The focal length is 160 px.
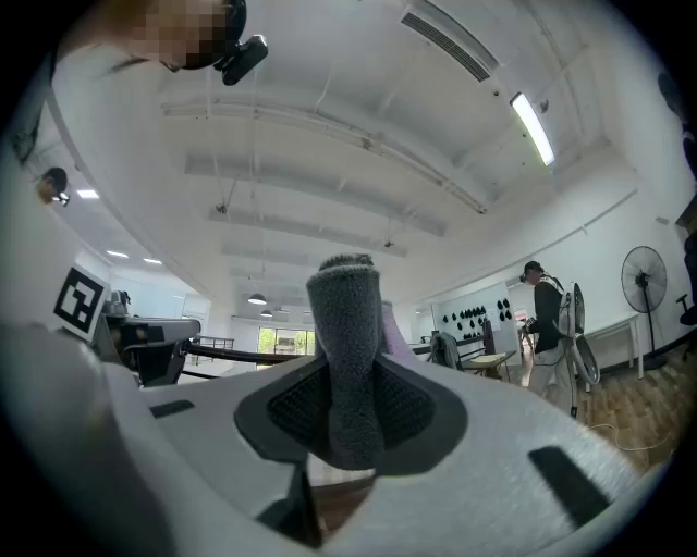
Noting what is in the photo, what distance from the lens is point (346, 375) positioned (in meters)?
0.089

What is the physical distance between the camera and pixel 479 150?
163.2cm

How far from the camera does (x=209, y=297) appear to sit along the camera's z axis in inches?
168.78

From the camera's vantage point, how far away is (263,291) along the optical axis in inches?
233.66

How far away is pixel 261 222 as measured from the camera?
11.413 ft

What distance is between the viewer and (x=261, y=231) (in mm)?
3689

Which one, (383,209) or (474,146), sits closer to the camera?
(474,146)

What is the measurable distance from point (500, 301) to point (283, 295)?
746.6 centimetres

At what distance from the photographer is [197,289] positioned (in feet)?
12.850

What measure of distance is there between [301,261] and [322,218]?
1842 mm

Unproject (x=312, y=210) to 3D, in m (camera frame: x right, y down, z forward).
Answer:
(-0.815, -1.332, 3.312)

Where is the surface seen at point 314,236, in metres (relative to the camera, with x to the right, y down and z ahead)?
(-0.886, -0.893, 3.909)

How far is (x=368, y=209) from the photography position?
3.035m

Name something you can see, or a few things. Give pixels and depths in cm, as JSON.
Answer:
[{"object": "grey cloth", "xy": [350, 359], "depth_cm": 8.9}]

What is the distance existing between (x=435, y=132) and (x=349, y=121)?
3.767ft

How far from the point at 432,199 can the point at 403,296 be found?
2908 millimetres

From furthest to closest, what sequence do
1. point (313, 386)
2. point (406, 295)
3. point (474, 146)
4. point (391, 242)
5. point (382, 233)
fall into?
point (406, 295)
point (382, 233)
point (391, 242)
point (474, 146)
point (313, 386)

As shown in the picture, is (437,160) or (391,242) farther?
(391,242)
